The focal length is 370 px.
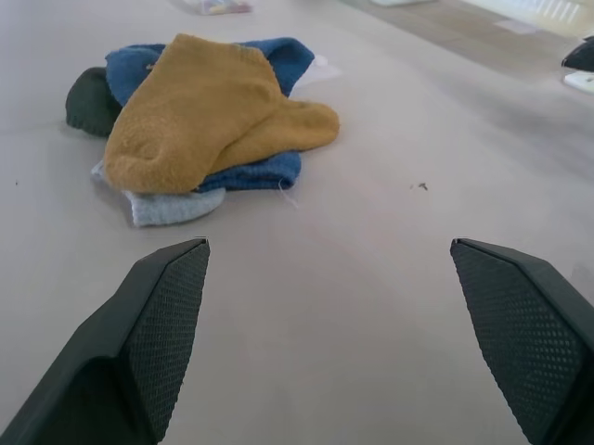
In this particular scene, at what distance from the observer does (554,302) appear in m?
0.065

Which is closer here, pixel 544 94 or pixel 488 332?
pixel 488 332

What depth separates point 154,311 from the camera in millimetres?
67

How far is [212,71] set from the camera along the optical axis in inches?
10.78

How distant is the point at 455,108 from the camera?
15.03 inches

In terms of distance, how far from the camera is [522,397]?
0.072m

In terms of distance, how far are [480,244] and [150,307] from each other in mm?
79

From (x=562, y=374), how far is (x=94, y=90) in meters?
0.308

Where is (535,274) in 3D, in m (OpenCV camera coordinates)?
(0.047, 0.010, 0.072)

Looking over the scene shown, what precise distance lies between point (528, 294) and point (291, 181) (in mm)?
205

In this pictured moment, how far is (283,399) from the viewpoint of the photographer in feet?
0.468

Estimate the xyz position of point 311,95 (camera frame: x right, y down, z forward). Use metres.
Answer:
(0.013, -0.134, 0.373)

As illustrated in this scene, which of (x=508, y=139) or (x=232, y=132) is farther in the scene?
(x=508, y=139)

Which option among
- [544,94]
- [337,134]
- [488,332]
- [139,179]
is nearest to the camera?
[488,332]

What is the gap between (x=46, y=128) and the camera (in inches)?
11.28

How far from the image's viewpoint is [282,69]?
1.128 ft

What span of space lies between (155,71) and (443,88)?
1.031ft

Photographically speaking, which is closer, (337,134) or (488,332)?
(488,332)

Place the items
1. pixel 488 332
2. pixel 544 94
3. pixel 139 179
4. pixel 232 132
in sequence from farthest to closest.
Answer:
pixel 544 94, pixel 232 132, pixel 139 179, pixel 488 332

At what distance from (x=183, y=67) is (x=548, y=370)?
0.908 feet

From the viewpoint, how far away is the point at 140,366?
0.202 ft

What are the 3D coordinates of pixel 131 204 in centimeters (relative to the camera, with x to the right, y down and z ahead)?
(-10.3, -1.3, 22.4)

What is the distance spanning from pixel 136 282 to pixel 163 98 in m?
0.208
